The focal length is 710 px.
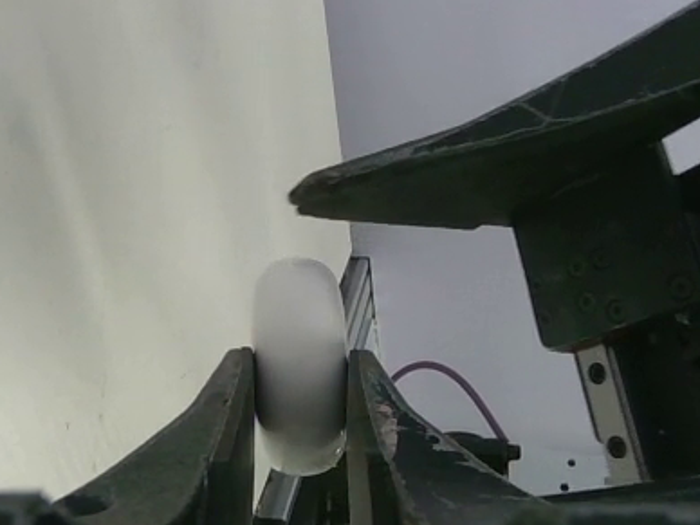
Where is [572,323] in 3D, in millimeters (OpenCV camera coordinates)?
(61, 17, 196)

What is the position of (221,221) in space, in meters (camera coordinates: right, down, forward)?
(-0.068, -0.022, 0.369)

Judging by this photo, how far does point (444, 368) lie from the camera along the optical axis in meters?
0.839

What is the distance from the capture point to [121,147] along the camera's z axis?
0.881 feet

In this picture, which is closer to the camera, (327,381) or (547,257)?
(327,381)

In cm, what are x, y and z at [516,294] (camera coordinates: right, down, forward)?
(18.6, 3.6, 79.8)

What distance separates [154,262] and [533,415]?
681 mm

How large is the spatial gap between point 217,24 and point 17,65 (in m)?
0.180

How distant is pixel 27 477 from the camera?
0.685 ft

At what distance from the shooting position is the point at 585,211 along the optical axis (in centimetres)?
19.3

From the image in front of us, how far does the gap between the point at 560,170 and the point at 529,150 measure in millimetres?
19

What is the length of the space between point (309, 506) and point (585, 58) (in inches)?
18.32

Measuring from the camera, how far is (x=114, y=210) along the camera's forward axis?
0.862 ft

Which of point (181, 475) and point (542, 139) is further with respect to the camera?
point (542, 139)

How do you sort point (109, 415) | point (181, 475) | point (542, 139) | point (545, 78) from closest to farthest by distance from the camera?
point (181, 475) → point (542, 139) → point (109, 415) → point (545, 78)

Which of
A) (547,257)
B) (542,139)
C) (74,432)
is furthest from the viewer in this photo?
(74,432)

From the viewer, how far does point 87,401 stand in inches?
9.50

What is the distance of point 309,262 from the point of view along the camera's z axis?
15.2 centimetres

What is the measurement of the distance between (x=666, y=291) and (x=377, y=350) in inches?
26.85

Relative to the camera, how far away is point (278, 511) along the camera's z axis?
434mm

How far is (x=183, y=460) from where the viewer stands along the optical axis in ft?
0.284

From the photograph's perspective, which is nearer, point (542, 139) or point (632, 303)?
point (542, 139)
